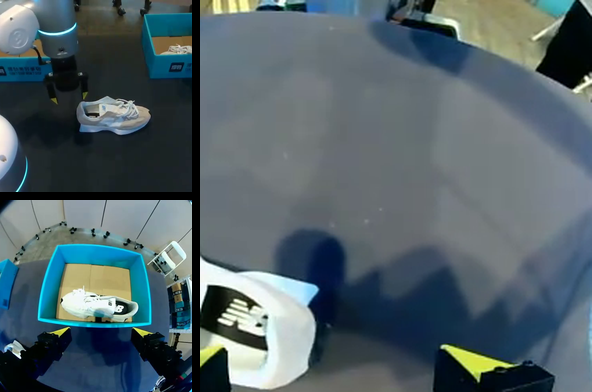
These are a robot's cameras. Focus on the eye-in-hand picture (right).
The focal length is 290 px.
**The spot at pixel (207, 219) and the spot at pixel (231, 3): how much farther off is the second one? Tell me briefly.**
Roughly 102.1 centimetres.

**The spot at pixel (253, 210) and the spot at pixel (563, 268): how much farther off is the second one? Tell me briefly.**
Roughly 5.6 centimetres.

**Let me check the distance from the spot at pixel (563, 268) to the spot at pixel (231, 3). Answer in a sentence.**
I'd say 195.8 centimetres.

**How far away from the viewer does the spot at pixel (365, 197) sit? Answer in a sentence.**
The spot at pixel (365, 197) sits about 30.2 centimetres away.

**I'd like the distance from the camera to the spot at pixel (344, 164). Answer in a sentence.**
I'd estimate 30.7 centimetres.

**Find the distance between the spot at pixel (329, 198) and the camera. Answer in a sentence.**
I'd estimate 29.4 centimetres.

